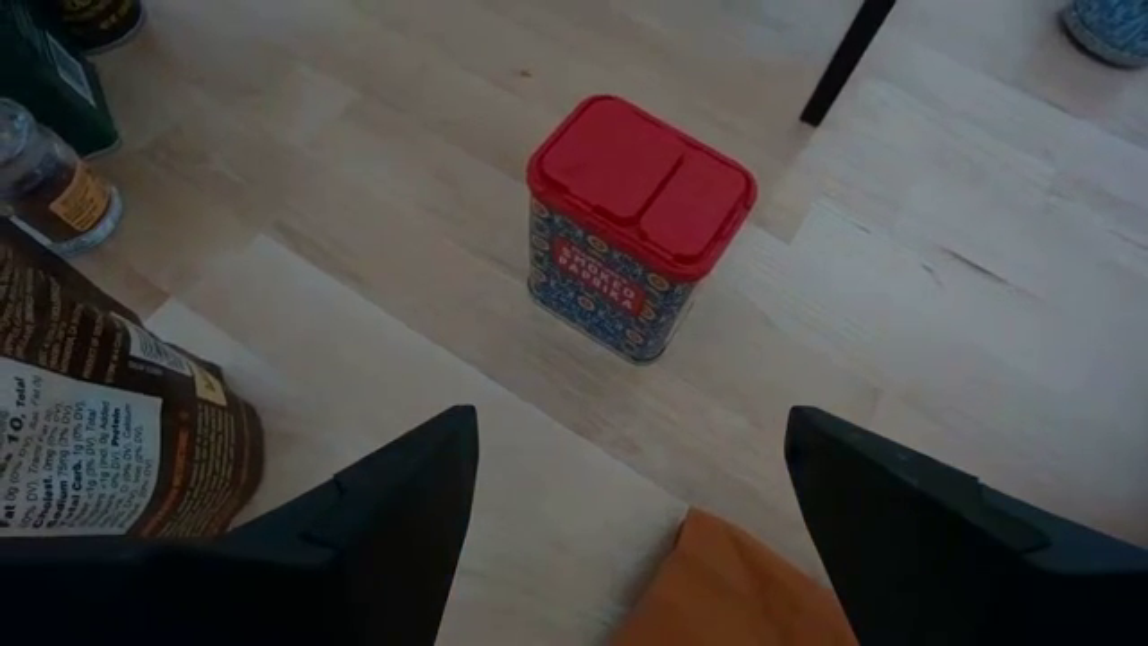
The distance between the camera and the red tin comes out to 18.0 cm.
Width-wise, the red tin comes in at 6.5 cm.
